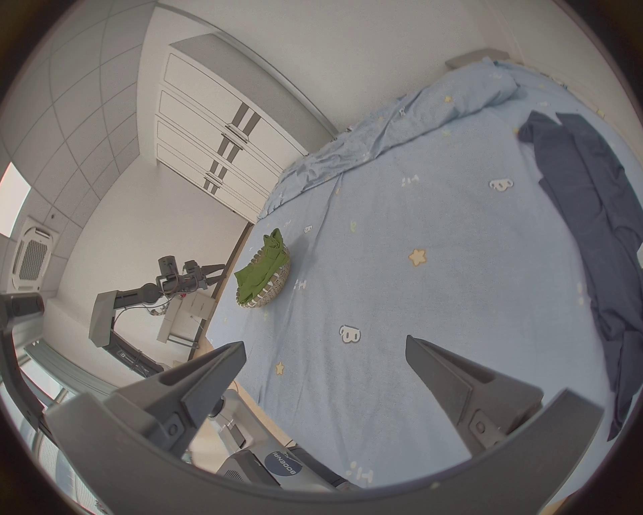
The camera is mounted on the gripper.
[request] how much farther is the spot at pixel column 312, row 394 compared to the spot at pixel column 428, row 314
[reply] About 2.4in.
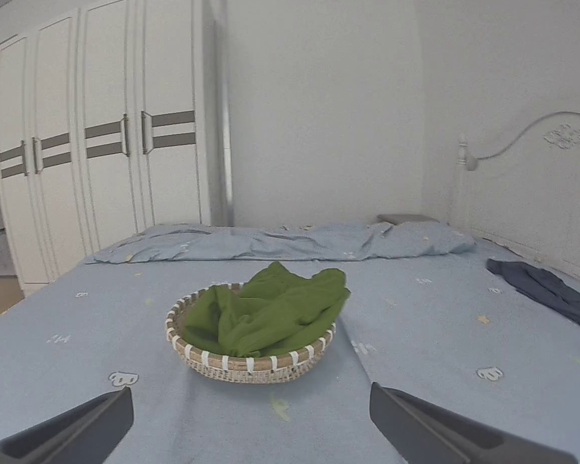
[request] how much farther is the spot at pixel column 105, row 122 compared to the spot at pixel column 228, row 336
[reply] About 36.1in.
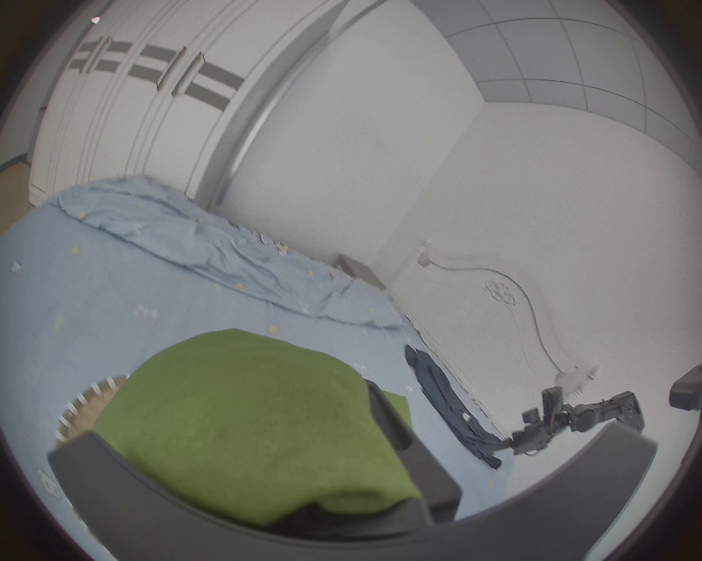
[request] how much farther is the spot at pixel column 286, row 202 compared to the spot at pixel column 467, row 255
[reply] About 8.9in.
